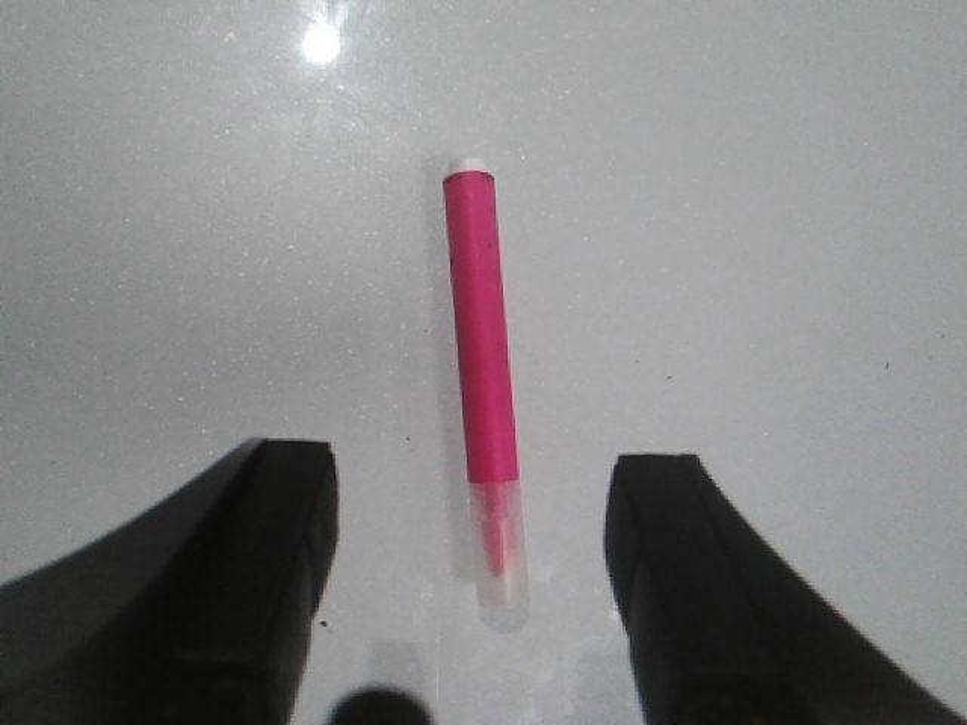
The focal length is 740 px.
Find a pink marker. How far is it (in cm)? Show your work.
Location: (469, 185)
Endpoints: (466, 159), (504, 609)
Size in the image = √((504 - 466)² + (609 - 159)²) = 452 px
Real size ≈ 13.7 cm
Depth = focal length × real size / size in the image = 740 × 13.7 / 452 = 22.4 cm
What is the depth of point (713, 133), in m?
0.246
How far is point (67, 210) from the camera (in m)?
0.224
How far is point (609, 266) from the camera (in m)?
0.238
